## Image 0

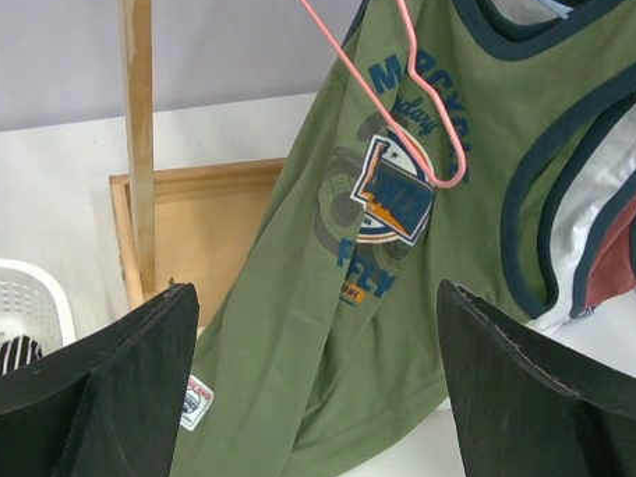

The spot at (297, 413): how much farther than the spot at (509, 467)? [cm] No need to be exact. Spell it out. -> Forty-one centimetres
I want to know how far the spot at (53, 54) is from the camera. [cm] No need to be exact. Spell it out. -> Sixty-eight centimetres
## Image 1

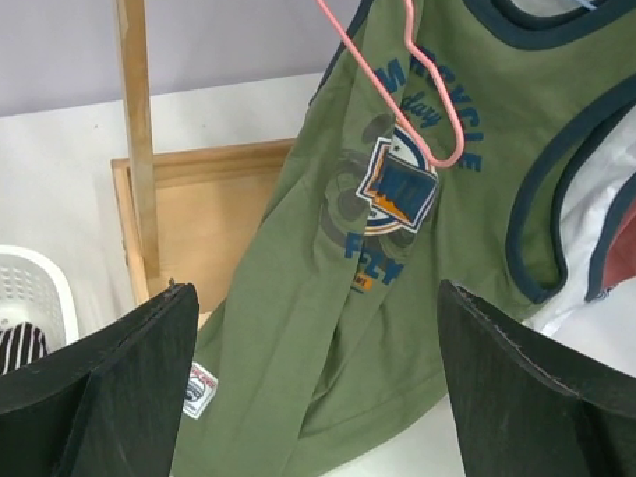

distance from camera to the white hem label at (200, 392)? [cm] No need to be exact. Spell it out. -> Fifty-two centimetres
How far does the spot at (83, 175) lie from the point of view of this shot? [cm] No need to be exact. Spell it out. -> Sixty-nine centimetres
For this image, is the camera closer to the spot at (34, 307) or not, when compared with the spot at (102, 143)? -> Yes
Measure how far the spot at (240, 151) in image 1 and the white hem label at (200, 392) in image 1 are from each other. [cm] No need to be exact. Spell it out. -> Thirty-one centimetres
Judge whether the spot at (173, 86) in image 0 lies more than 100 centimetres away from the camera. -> No
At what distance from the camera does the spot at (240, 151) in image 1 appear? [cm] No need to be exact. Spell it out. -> Sixty-nine centimetres
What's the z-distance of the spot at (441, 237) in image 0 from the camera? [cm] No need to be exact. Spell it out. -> Fifty-six centimetres
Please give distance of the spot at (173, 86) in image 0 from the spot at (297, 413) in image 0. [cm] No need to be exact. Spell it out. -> Fifty-two centimetres
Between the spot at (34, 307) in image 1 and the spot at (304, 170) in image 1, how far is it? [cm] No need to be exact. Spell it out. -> Thirty-one centimetres
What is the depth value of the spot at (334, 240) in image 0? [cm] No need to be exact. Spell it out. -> Fifty-two centimetres
